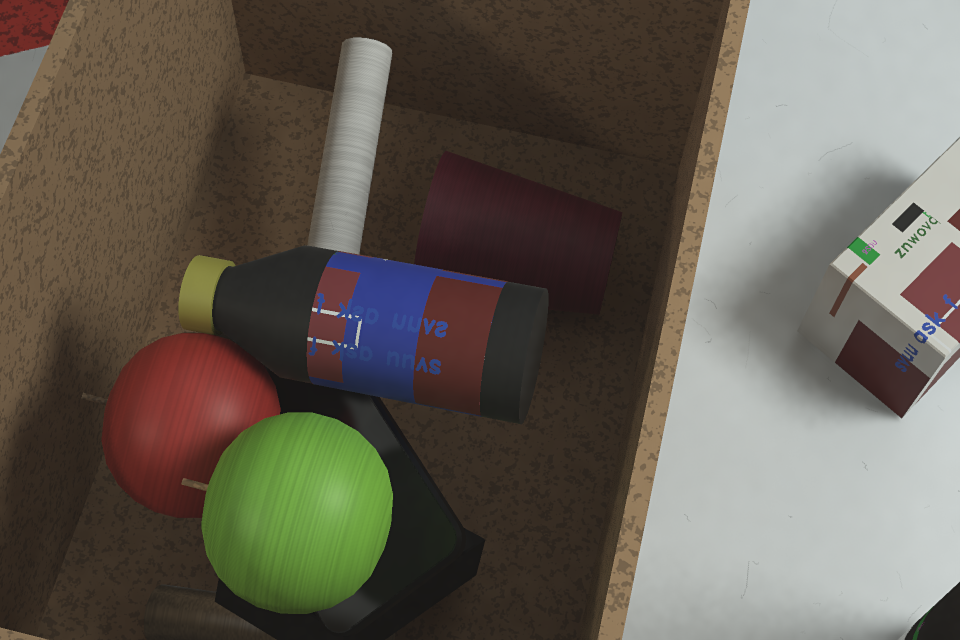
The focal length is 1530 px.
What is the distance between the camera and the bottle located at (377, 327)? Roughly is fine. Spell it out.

Fifty-seven centimetres.

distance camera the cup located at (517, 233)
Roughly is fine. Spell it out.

Seventy-three centimetres.

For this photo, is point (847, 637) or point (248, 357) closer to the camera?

Point (248, 357).

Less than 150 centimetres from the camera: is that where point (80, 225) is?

Yep.

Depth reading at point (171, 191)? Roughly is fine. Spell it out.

Seventy-six centimetres.

